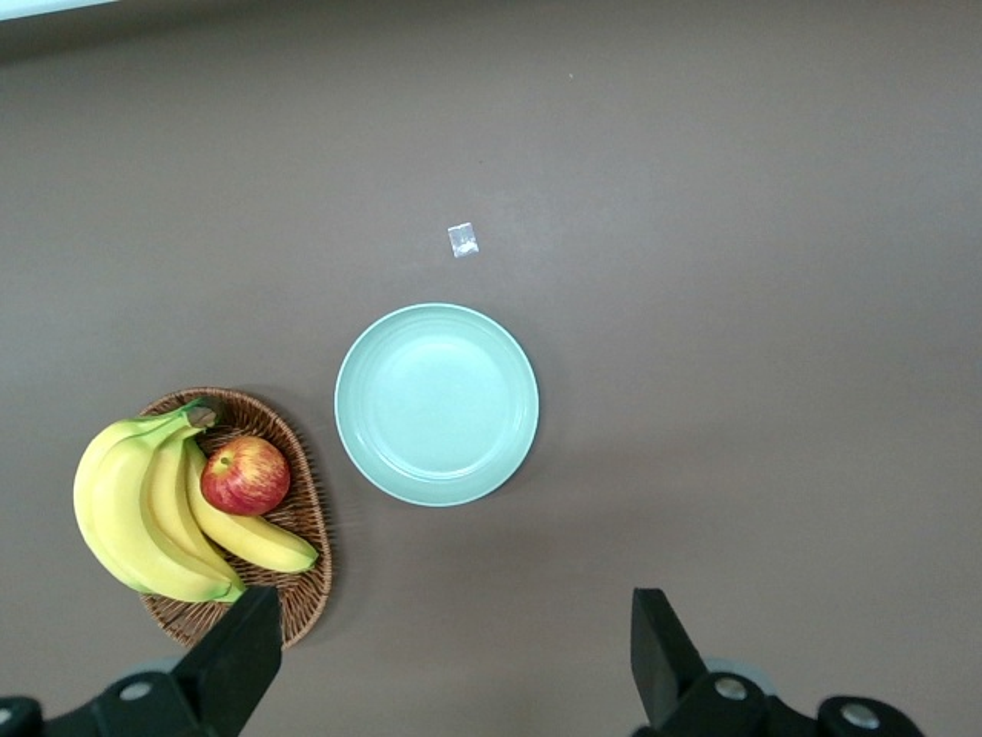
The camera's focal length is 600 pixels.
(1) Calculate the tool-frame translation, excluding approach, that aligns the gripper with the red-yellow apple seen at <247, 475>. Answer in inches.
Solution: 8.6 to the left / 2.5 down
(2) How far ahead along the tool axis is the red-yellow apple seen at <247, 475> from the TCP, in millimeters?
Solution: 378
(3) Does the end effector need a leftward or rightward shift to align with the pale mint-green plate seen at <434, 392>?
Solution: left
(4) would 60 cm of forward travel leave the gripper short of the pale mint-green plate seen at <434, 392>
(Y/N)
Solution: N.
